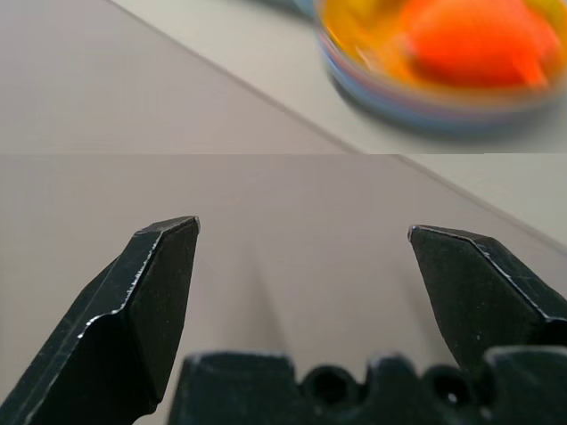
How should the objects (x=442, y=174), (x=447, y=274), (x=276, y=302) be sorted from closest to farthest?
(x=447, y=274)
(x=276, y=302)
(x=442, y=174)

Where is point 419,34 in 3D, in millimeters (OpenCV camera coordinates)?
(96, -126, 247)

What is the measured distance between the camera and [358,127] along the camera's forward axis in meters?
0.262

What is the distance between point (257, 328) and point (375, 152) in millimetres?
152

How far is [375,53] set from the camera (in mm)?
256

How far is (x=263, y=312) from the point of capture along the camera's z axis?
0.517 feet

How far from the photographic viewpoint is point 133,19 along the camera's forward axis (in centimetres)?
36.9

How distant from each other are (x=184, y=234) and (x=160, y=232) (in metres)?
0.011

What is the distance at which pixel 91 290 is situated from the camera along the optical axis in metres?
0.061

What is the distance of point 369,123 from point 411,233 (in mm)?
178

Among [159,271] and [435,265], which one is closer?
[159,271]

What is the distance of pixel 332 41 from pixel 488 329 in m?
0.241

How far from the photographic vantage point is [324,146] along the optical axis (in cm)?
25.1

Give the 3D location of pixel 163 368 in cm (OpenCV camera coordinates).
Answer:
(-2.4, 3.1, 7.0)

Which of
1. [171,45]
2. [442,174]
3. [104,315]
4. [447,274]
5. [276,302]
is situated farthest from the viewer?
[171,45]

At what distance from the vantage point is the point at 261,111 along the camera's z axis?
274mm

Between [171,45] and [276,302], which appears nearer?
[276,302]

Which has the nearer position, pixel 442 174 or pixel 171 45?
pixel 442 174

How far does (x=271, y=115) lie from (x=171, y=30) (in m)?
0.172

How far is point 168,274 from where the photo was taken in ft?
0.246

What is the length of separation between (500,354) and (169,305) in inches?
2.43

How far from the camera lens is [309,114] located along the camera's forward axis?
271mm

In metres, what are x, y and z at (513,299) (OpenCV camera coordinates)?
(0.042, 0.016, 0.064)
